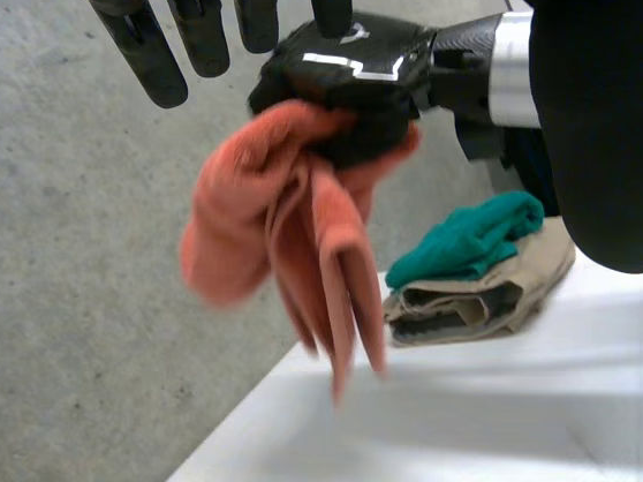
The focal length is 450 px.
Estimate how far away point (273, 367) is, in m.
0.763
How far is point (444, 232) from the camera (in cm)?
60.9
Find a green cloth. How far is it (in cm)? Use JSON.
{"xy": [476, 239], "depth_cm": 55.3}
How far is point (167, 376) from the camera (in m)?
0.630
